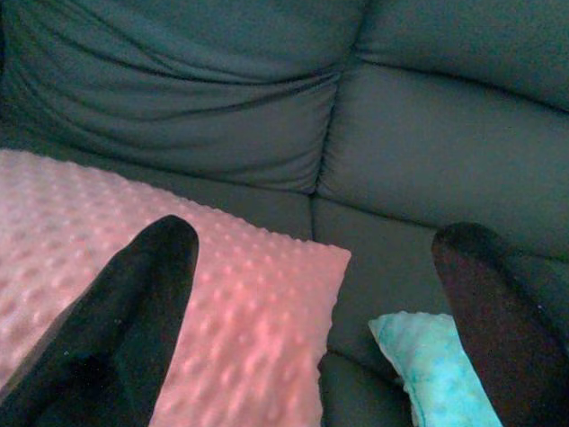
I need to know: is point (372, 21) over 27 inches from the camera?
no
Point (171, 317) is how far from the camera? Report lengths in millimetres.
It's about 80 millimetres away.
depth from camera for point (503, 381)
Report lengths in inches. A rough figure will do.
3 inches from the camera.
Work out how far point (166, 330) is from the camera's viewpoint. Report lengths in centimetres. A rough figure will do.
The camera is 8 centimetres from point (166, 330).
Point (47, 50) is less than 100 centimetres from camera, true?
yes
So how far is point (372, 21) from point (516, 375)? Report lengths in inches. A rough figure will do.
Straight line: 22 inches.
